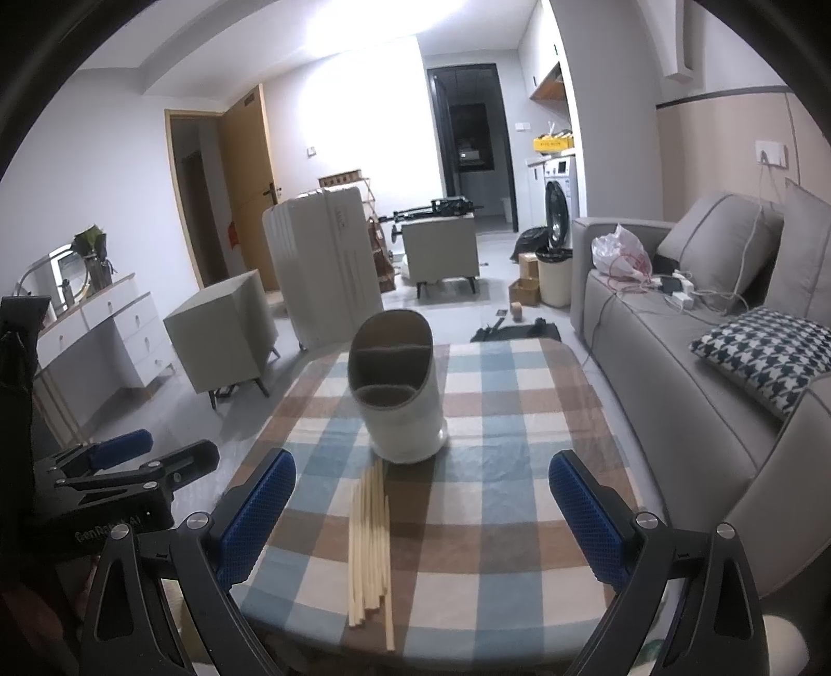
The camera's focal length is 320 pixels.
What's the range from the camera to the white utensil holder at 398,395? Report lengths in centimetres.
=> 38 centimetres
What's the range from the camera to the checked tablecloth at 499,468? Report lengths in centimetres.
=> 39 centimetres
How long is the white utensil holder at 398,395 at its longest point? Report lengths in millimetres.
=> 205 millimetres
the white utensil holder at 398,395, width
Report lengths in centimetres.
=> 10 centimetres
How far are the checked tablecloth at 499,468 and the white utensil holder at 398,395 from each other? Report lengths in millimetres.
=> 162 millimetres
